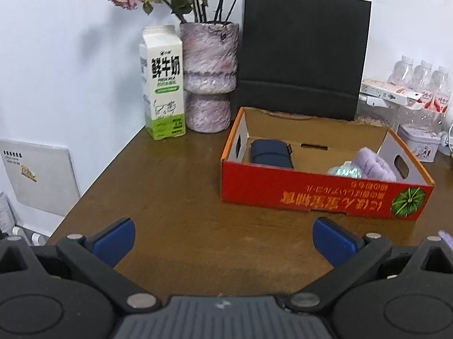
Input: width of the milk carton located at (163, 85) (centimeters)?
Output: 7.9 centimeters.
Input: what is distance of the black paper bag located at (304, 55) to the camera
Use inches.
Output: 20.0 inches.
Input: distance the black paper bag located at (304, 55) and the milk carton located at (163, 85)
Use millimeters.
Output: 283 millimeters.
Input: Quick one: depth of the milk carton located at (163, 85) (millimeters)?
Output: 527 millimeters.
